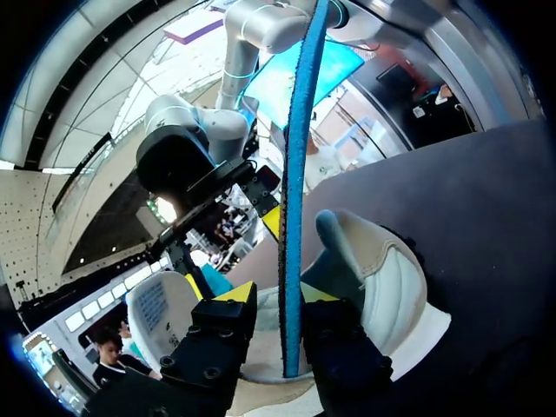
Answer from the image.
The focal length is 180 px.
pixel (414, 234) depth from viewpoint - 0.17 m.
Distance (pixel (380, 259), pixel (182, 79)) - 6.87 m.
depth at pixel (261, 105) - 1.50 m.
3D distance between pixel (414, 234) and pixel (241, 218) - 3.88 m.
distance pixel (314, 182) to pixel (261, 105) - 0.89 m.
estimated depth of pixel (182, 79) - 4.29 m.
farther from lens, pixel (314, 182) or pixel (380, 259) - Pixel (314, 182).
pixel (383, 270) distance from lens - 0.07 m.
